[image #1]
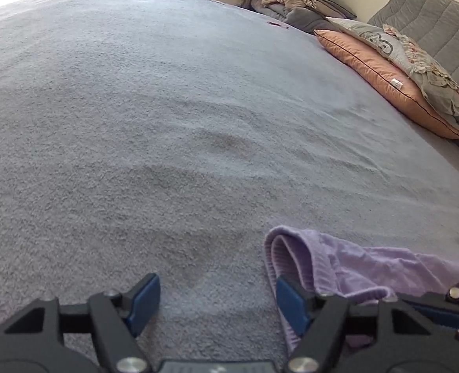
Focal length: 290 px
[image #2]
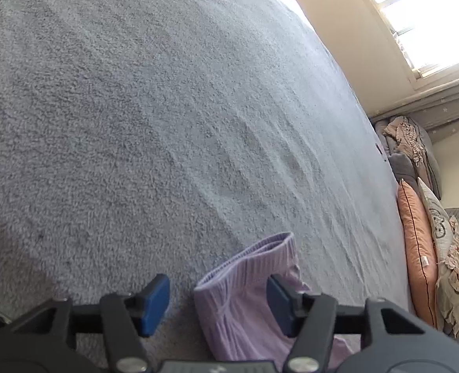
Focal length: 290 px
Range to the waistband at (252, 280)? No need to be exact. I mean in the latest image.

around 7 in

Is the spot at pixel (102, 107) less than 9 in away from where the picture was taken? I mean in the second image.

yes

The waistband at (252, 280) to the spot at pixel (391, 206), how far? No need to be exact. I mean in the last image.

around 39 in

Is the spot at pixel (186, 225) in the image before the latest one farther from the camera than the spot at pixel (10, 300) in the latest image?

yes

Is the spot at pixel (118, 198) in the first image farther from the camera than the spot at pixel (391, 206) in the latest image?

no

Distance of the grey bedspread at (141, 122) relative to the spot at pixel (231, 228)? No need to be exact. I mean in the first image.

around 5 in

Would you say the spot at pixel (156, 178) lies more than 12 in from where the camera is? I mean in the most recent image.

no

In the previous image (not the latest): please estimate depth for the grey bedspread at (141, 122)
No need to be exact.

around 10 in

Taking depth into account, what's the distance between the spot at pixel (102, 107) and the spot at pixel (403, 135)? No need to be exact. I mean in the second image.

around 89 in

